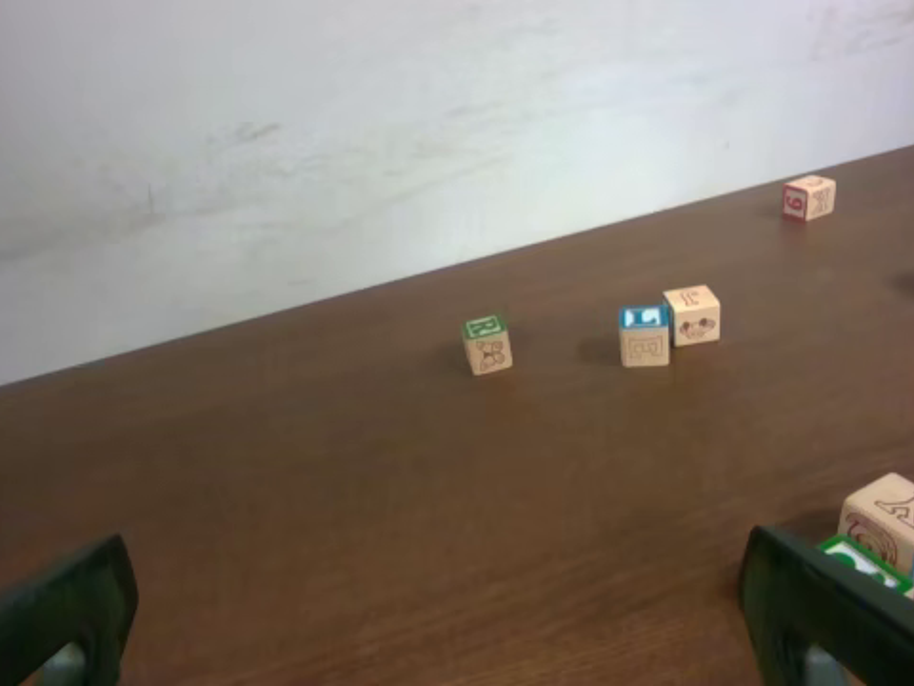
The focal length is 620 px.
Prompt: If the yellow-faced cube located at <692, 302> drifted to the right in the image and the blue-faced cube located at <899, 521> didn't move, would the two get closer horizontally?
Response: yes

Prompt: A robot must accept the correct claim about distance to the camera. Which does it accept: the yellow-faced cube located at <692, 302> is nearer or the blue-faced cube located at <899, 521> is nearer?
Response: the blue-faced cube is nearer

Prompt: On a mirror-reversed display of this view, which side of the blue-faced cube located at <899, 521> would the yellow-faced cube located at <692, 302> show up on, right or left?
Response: right

